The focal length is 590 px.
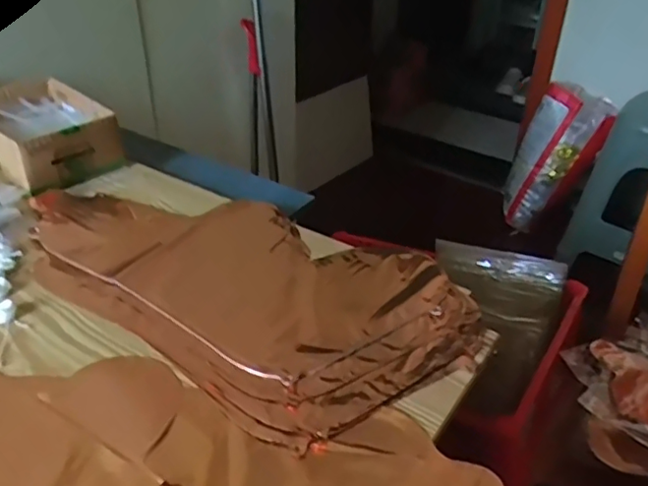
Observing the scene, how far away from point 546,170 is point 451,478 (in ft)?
6.146

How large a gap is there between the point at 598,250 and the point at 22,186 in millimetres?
1681

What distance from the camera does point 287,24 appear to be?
1394 mm

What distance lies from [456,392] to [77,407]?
283 millimetres

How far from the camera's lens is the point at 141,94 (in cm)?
121.5

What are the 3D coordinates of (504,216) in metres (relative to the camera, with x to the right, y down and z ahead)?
(0.651, -0.094, 2.125)

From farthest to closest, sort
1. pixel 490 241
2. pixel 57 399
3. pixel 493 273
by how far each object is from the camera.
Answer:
pixel 490 241 > pixel 493 273 > pixel 57 399

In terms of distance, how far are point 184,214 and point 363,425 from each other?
0.353 meters

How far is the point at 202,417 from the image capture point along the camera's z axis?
43.3cm

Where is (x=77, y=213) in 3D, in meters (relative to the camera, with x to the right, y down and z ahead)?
(-0.277, -0.033, 0.665)

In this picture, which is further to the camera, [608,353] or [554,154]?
[554,154]

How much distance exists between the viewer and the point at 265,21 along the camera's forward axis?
4.293ft

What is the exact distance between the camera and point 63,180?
2.299ft

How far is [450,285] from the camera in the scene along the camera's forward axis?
55.6 cm

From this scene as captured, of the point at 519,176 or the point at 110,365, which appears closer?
the point at 110,365

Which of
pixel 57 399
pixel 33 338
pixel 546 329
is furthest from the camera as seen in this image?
pixel 546 329

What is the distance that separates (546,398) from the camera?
0.817 meters

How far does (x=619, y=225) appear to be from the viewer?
179.3cm

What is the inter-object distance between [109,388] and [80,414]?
3.0cm

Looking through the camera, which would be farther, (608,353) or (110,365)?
(608,353)

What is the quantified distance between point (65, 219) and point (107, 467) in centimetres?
34.2

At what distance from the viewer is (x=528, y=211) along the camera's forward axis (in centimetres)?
213.6

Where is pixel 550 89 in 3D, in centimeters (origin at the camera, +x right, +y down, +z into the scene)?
(81.3, -55.3, 212.2)
